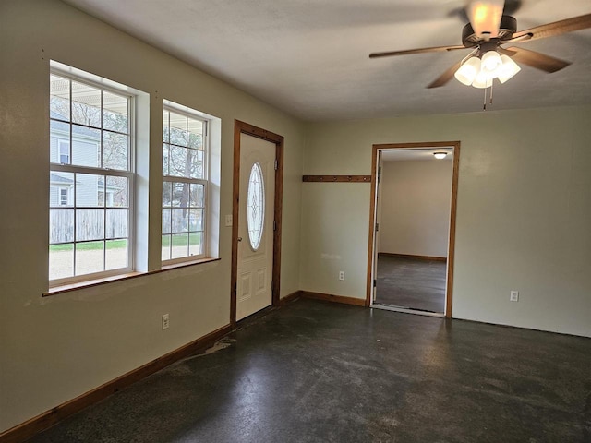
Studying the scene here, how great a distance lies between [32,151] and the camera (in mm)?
1975

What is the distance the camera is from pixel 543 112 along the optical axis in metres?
3.94

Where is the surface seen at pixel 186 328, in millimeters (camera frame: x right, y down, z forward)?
(-931, 908, 3143)

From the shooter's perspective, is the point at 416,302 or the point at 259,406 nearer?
the point at 259,406

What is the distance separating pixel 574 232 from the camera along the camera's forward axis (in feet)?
12.7

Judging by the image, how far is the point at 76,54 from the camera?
2.16 meters

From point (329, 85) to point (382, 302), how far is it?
2.95 metres

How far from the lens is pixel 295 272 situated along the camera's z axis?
510 cm

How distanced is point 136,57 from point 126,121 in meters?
0.44

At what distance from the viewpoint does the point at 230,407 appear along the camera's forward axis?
7.79ft

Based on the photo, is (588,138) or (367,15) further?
(588,138)

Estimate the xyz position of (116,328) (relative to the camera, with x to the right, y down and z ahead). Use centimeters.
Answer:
(-122, 73, 251)

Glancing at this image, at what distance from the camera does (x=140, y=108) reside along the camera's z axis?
2689mm

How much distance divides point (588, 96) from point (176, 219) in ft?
13.1

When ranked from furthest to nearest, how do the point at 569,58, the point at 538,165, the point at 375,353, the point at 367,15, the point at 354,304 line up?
the point at 354,304 → the point at 538,165 → the point at 375,353 → the point at 569,58 → the point at 367,15

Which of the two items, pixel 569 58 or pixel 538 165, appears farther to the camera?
pixel 538 165

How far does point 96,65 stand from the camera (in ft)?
7.48

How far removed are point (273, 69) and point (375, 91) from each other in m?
1.08

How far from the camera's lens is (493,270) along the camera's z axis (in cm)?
420

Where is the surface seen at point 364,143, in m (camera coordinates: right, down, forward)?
(0.89, -1.01, 4.78)

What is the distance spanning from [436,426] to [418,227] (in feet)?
23.4

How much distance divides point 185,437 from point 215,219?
6.13ft

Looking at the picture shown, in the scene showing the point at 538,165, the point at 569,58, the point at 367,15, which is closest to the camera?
the point at 367,15
